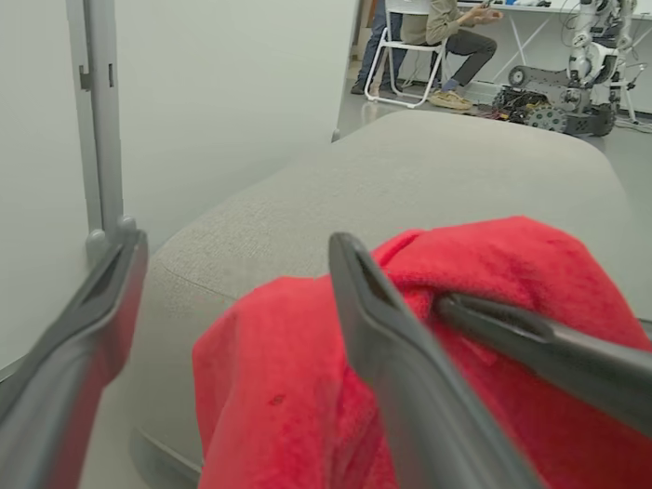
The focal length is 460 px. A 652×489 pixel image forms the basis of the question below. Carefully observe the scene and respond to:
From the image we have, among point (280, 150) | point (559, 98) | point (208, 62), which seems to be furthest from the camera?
point (559, 98)

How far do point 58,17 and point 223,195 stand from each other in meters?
0.549

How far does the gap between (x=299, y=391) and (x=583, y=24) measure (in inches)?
106.70

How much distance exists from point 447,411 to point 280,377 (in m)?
0.057

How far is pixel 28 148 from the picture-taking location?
53.6 centimetres

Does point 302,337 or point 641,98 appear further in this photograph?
point 641,98

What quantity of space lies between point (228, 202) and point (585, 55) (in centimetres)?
236.7

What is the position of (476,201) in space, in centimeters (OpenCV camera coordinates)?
(19.1, -5.7, 64.0)

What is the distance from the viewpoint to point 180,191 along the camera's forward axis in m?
0.871

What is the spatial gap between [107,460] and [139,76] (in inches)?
23.16

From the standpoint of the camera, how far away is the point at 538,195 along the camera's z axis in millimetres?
690

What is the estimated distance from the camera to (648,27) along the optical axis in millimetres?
3081

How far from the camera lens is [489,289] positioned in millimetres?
145

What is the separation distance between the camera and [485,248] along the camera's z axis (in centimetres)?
15.2

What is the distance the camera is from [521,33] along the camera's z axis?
10.471ft

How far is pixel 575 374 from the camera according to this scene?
131mm

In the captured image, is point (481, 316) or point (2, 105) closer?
point (481, 316)

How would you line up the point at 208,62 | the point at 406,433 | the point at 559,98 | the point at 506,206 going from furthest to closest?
1. the point at 559,98
2. the point at 208,62
3. the point at 506,206
4. the point at 406,433

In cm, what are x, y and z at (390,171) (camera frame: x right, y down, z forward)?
(9.3, -11.0, 70.7)

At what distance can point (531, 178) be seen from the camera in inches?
29.65

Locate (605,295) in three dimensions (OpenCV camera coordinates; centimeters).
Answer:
(7.6, 1.4, 14.4)

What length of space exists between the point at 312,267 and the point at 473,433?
39.8cm

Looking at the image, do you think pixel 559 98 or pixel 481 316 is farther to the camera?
pixel 559 98
